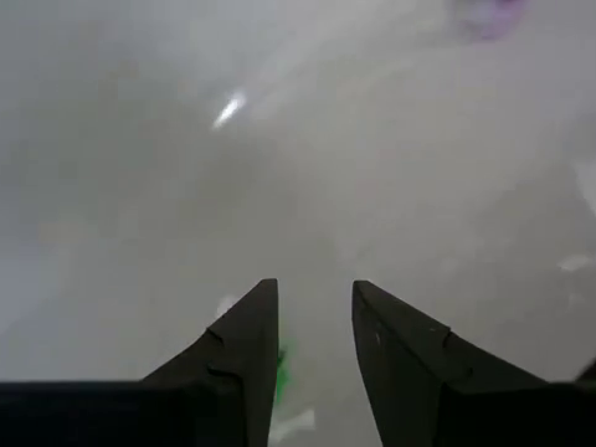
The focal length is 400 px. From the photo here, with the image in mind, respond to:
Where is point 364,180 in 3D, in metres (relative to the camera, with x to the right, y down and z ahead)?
(0.028, -0.018, 0.174)

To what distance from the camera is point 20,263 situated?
5.10 inches

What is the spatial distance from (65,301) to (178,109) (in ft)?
0.258

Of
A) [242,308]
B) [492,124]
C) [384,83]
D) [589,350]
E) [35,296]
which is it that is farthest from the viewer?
[589,350]

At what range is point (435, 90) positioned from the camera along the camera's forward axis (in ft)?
0.577

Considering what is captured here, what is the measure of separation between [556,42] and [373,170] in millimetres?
113

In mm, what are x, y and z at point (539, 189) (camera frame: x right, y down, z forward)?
(129, -18, 220)

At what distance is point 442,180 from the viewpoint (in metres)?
0.192

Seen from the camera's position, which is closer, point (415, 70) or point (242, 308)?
point (242, 308)

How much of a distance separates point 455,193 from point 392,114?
0.054 meters

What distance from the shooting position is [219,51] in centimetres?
13.7

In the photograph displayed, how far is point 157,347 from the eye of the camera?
0.157m

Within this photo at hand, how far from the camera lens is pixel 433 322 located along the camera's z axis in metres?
0.080

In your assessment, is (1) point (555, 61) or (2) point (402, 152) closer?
(2) point (402, 152)

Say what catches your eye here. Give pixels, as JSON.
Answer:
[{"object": "green trinket", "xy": [279, 371]}]

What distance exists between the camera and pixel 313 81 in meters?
0.153

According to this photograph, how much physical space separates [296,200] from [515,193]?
0.411 feet

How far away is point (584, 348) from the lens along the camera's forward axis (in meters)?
0.286
